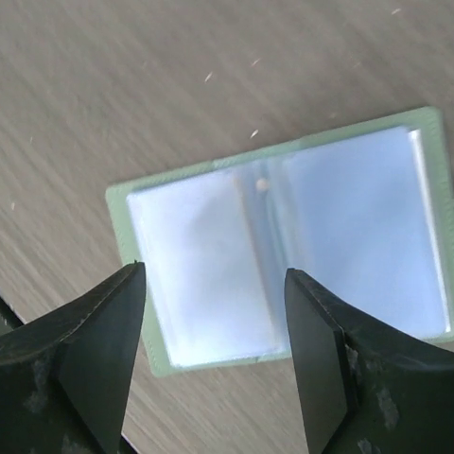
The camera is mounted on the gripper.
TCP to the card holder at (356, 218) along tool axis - 0.040m
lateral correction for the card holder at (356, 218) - 0.065m right
